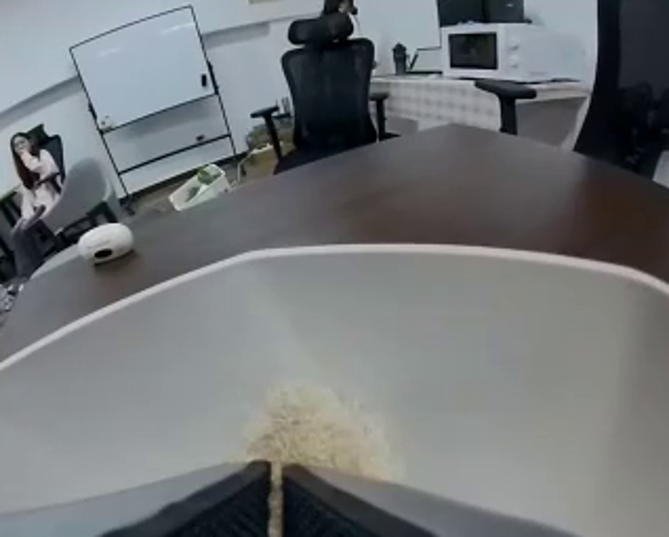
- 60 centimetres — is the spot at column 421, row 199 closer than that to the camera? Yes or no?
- Yes
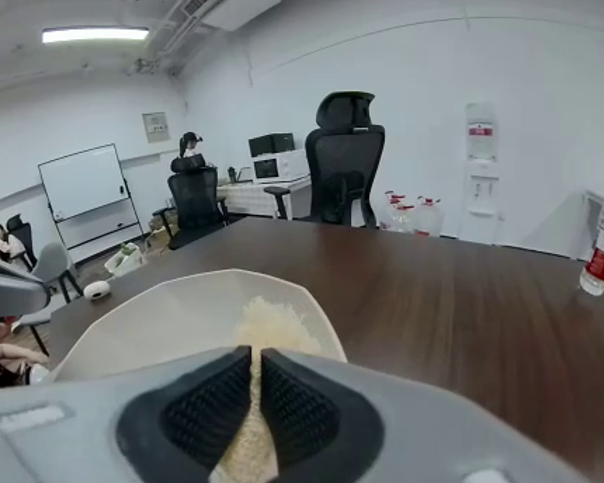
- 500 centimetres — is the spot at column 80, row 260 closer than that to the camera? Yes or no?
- Yes
